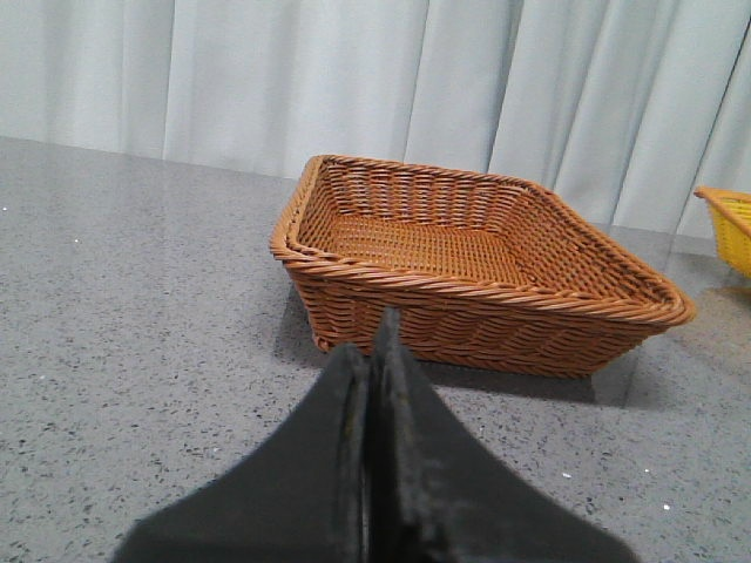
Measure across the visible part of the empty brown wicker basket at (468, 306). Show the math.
Real size ≈ 23.8 cm
Edge pixels: (270, 246), (682, 292)
Apparent size = sqrt((682 - 270)^2 + (292 - 246)^2) = 415 px
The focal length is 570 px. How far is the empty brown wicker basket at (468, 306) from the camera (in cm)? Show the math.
Distance from the camera = focal length * real size / apparent size = 570 * 23.8 / 415 = 32.7 cm
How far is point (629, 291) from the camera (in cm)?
37.8
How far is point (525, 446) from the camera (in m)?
0.286
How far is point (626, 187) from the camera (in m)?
0.796
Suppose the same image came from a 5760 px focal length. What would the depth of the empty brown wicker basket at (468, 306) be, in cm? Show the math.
Distance from the camera = focal length * real size / apparent size = 5760 * 23.8 / 415 = 330.3 cm
